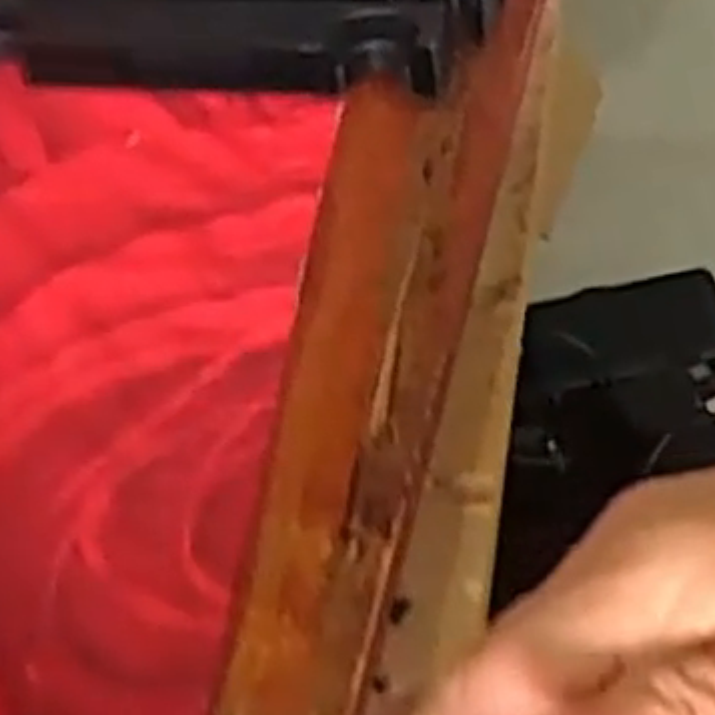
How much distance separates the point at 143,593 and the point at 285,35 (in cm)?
22.1

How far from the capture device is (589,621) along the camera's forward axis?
0.717ft

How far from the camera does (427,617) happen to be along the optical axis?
14.20 inches

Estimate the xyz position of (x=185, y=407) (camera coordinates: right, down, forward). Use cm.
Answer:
(-5.0, 1.5, 39.8)

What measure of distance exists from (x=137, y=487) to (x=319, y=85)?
0.182 m

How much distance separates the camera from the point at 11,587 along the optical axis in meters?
0.364

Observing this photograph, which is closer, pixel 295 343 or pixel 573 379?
pixel 295 343

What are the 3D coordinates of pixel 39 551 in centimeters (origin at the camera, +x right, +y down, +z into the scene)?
(-8.6, 5.3, 37.3)

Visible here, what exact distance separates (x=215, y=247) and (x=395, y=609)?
0.469ft

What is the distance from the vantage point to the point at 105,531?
0.374 m

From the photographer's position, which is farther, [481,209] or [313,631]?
[481,209]

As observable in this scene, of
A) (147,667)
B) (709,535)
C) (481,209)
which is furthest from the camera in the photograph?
(481,209)

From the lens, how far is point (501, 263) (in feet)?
1.474

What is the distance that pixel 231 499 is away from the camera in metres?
0.375

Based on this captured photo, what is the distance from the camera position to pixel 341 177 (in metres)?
0.467

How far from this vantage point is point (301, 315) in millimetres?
410

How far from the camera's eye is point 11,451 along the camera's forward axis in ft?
1.296

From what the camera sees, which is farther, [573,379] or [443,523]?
[573,379]

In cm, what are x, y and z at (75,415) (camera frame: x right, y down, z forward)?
(-8.2, 1.7, 40.1)

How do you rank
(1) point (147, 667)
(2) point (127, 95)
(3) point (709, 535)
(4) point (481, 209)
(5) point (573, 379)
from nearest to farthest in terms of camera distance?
(3) point (709, 535), (1) point (147, 667), (4) point (481, 209), (2) point (127, 95), (5) point (573, 379)

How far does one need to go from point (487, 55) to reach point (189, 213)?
0.129 meters

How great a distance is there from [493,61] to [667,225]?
31.56 inches

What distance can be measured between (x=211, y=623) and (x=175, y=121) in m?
0.213
